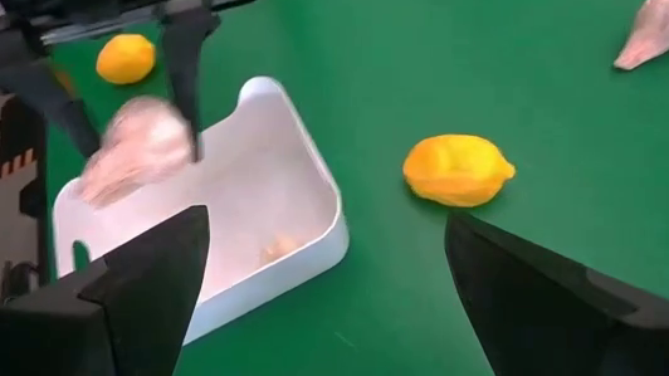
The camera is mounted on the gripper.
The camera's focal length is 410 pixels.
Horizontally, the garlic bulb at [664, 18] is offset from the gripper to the right.
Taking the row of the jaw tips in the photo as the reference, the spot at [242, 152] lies above it.
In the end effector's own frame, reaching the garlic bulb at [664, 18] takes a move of 245 mm to the right, 45 mm up and 200 mm forward.
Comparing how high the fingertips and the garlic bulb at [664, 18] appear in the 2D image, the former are lower.
